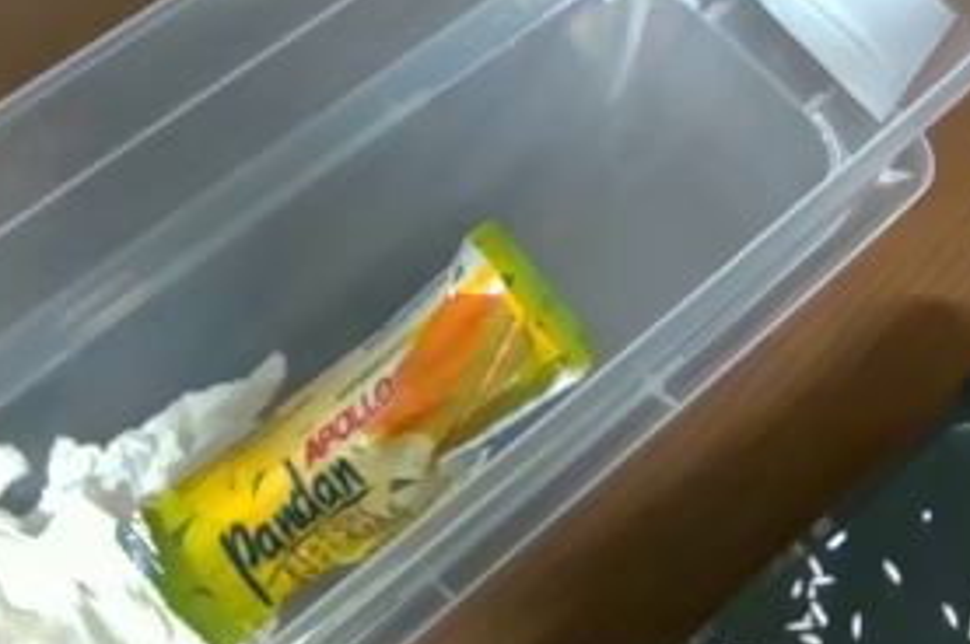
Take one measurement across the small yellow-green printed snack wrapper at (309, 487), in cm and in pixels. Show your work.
Real size ≈ 13.3 cm
Edge pixels: (170, 604), (549, 288)
Size in pixels = √((549 - 170)² + (604 - 288)²) = 493 px
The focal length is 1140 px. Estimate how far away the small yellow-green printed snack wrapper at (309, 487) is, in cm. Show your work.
Depth = focal length · real size / size in pixels = 1140 · 13.3 / 493 = 30.8 cm
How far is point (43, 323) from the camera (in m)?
0.322
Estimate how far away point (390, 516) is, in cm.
30.0
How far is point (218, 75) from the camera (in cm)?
28.6
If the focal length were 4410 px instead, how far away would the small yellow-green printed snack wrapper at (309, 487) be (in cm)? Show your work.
Depth = focal length · real size / size in pixels = 4410 · 13.3 / 493 = 119.0 cm
